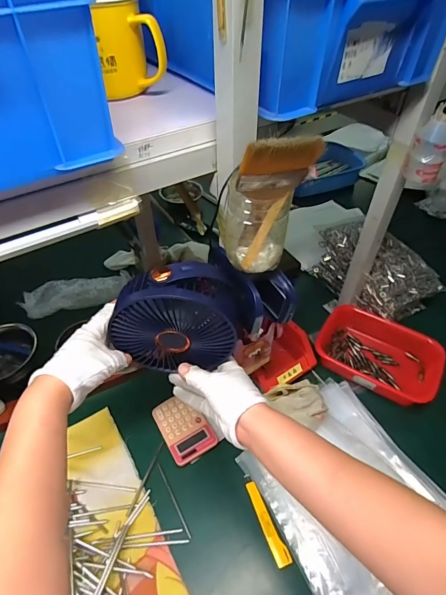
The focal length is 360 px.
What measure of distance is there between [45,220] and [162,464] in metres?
0.44

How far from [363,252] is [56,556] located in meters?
0.62

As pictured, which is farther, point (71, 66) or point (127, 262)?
point (127, 262)

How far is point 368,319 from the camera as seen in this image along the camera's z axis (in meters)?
0.76

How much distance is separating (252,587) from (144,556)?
0.15 m

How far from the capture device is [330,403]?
26.30 inches

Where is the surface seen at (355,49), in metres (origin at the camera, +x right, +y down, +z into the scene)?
(0.131, -0.245, 0.357)

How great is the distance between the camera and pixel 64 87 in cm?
25.1

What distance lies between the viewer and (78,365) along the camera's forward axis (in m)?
0.38

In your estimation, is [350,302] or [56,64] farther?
[350,302]

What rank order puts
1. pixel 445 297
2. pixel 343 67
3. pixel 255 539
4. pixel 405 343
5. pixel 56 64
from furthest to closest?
pixel 445 297 → pixel 405 343 → pixel 255 539 → pixel 343 67 → pixel 56 64

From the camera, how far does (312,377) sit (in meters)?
0.71

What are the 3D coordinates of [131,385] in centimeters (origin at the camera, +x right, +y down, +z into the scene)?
(-18.7, 18.0, 74.1)

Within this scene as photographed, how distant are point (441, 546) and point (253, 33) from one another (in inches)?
16.23

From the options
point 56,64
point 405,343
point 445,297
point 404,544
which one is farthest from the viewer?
point 445,297

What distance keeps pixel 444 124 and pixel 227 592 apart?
26.79 inches

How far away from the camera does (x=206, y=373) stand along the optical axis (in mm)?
430

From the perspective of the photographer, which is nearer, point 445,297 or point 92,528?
point 92,528

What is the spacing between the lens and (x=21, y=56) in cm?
22.5

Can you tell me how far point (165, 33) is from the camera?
448 millimetres

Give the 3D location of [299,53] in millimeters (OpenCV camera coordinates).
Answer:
(71, -225, 334)

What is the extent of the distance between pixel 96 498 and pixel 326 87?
2.095 feet

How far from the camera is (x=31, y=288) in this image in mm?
801
